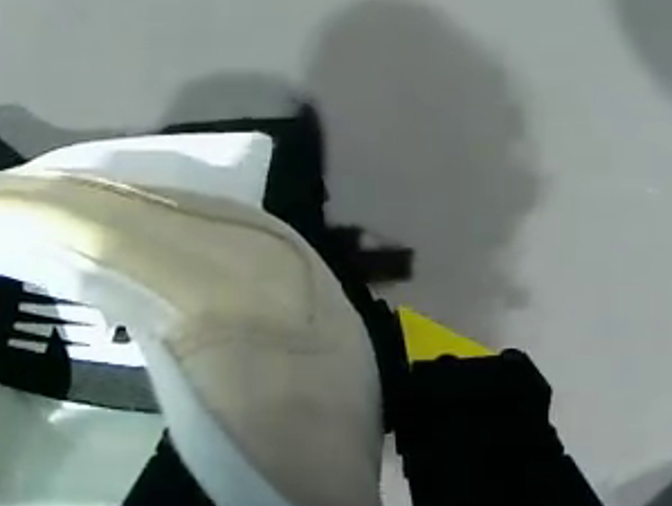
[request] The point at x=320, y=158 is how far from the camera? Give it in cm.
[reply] It's 20.4cm away.
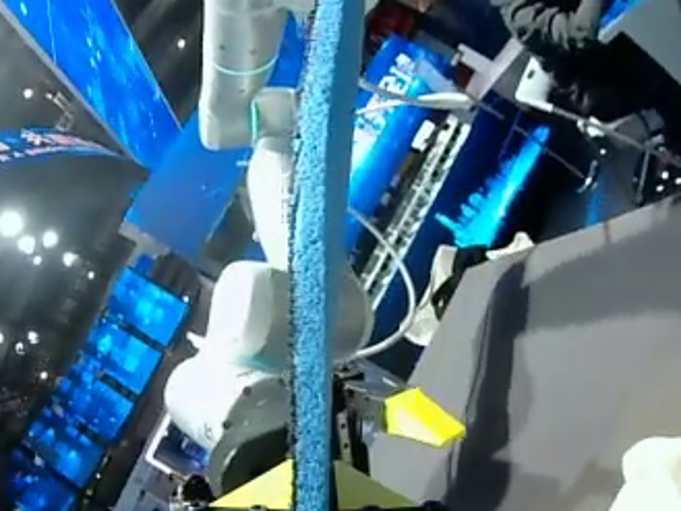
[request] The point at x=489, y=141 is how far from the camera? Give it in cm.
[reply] It's 249.2cm away.
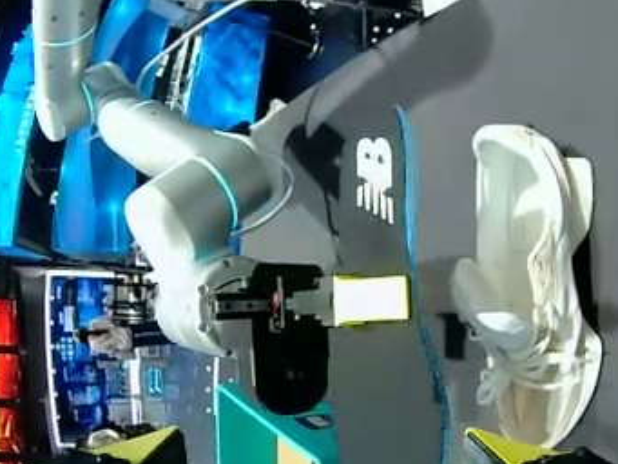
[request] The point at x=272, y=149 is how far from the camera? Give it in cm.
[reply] It's 90.2cm away.
